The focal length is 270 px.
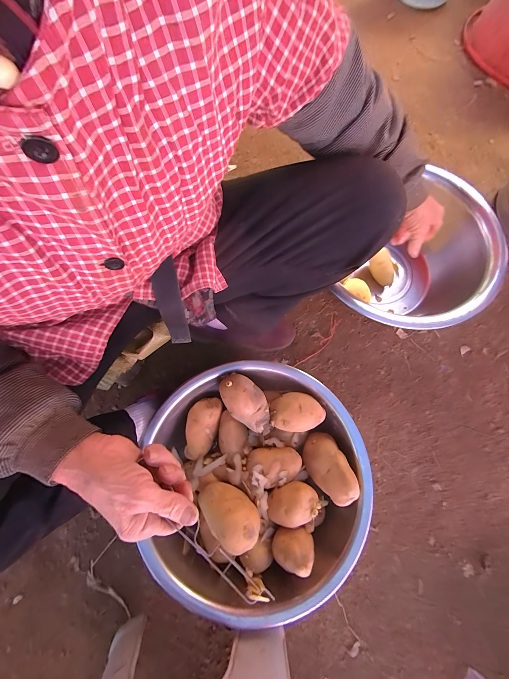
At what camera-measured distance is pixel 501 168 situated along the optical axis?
0.843 metres

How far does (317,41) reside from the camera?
0.232 metres

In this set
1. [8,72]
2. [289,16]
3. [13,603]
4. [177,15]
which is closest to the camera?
[8,72]

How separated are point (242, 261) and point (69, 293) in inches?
8.04

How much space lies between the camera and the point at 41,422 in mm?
244

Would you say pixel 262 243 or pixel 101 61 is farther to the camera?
pixel 262 243

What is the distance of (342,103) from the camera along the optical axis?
306 millimetres

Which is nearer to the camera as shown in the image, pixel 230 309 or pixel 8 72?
pixel 8 72

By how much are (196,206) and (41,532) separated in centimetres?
40.2

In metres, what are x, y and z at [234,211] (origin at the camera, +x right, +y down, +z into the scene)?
(-0.028, -0.175, 0.368)

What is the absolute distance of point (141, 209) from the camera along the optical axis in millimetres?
202

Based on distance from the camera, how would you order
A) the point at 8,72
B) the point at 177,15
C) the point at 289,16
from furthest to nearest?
the point at 289,16, the point at 177,15, the point at 8,72

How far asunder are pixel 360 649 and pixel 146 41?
83.1cm

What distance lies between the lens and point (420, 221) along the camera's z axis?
455 mm

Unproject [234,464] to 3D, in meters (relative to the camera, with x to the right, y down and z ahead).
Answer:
(-0.037, 0.230, 0.498)

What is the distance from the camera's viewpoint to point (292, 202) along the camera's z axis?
1.116 ft

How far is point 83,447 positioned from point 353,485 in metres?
0.392

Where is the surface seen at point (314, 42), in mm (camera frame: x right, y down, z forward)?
(51, -253, 230)

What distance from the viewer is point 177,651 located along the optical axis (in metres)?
0.479

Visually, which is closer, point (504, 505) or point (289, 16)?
point (289, 16)

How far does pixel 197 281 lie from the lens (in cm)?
33.3

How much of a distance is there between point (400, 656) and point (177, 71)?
2.817 feet

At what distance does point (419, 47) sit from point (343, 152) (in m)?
1.358
